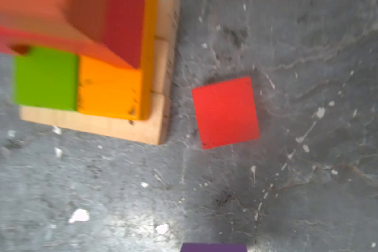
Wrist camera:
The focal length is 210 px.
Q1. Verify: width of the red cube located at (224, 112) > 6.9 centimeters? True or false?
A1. False

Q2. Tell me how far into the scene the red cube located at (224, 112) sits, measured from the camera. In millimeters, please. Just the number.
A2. 105

